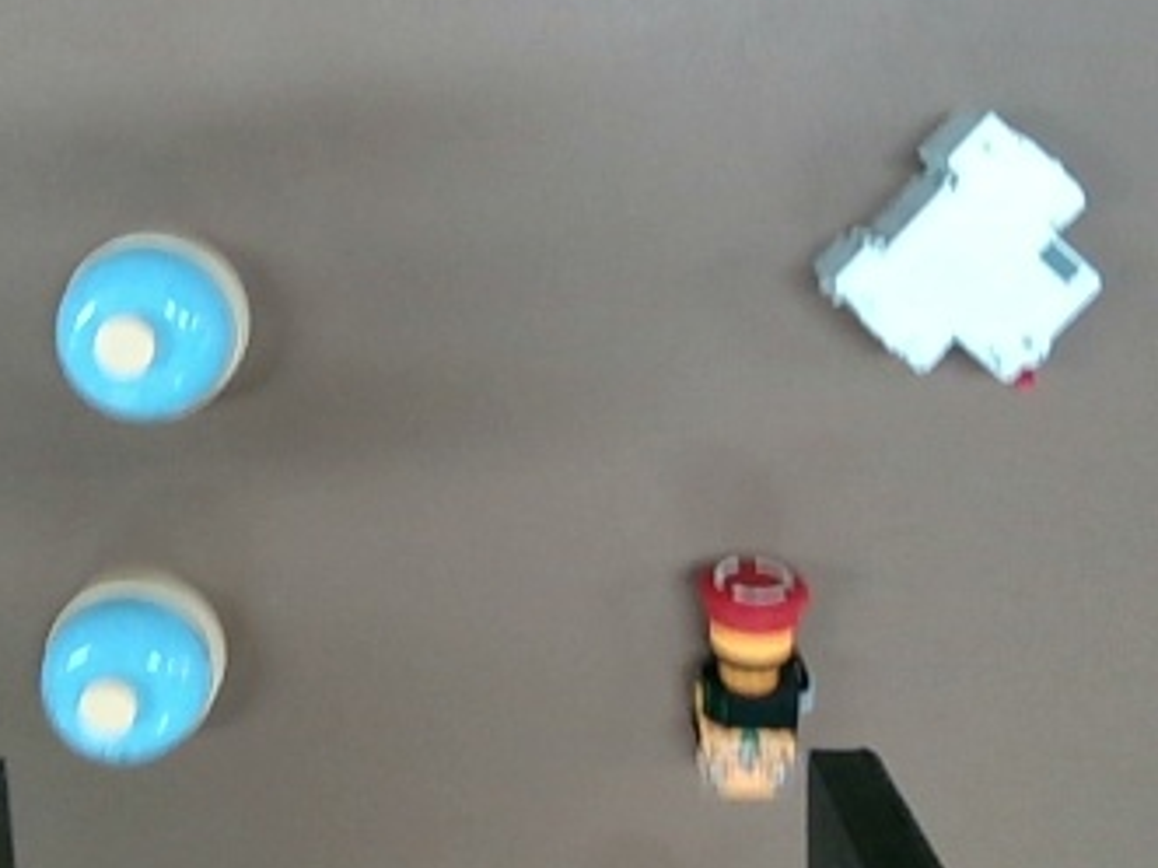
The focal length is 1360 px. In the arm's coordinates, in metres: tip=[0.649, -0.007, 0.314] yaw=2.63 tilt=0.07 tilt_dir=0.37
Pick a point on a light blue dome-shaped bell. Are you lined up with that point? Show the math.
Light blue dome-shaped bell: pixel (152, 323)
Going straight down, the gripper lands at: (497, 304)
Error right in the image ≈ -0.109 m
Error up in the image ≈ 0.003 m
Image right, in the arm's axes = (cos(yaw), sin(yaw)) = (cos(2.63), sin(2.63)) = (-0.872, 0.490)
Image up, in the arm's axes = (-sin(yaw), cos(yaw)) = (-0.490, -0.872)
Move = error right × image right + error up × image up = -0.109 × (-0.872, 0.490) + 0.003 × (-0.490, -0.872) = (0.094, -0.056) m
Goal = tip + move = (0.649, -0.007) + (0.094, -0.056) = (0.743, -0.063) m
Length of the move = √(0.094² + (-0.056)²) = 0.109 m
Lined up (within 0.02 m)? 0.109 ≥ 0.02, so no
